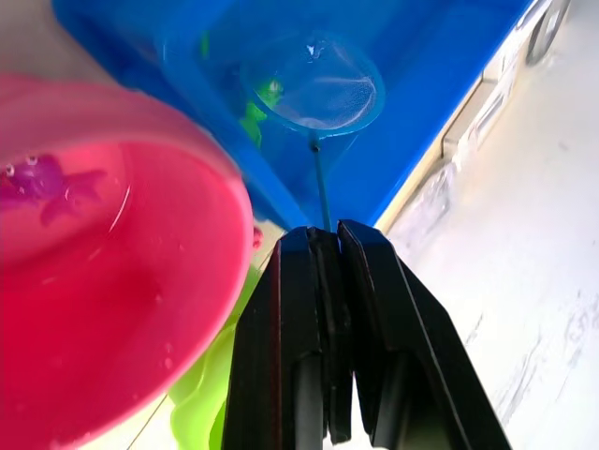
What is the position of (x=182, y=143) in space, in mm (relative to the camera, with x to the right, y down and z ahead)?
(-30, -20, 94)

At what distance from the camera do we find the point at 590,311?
563 millimetres

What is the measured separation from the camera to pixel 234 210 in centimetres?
12.6

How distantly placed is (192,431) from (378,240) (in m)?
0.20

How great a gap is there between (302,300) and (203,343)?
0.10 meters

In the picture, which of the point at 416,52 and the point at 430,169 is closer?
the point at 416,52

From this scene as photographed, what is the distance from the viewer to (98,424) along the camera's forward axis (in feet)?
0.40

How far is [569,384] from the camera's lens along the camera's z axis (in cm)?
54.0

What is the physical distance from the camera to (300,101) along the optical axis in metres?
0.19

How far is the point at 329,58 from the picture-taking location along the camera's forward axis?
194mm

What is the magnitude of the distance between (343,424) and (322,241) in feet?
0.12

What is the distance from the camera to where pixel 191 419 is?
0.693ft

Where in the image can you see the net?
[323,92]

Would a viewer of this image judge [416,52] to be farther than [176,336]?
Yes

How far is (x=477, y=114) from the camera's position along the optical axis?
552 mm

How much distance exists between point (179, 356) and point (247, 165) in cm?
8.0

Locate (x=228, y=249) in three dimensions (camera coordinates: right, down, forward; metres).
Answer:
(-0.026, 0.010, 0.137)

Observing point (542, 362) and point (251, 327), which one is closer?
point (251, 327)
